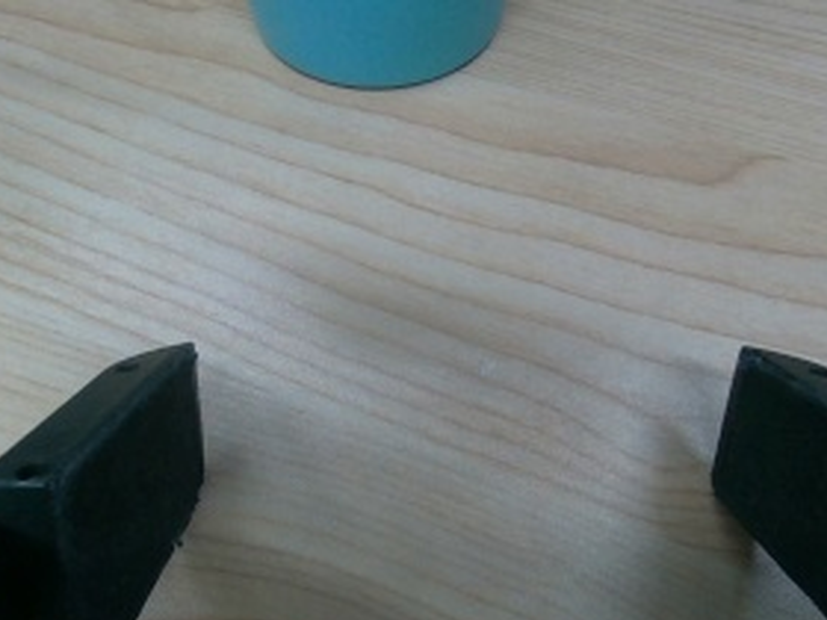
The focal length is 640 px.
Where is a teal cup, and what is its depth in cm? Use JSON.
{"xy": [382, 33], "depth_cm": 12.9}
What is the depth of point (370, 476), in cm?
10.2
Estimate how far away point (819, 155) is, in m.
0.133
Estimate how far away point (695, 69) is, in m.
0.145
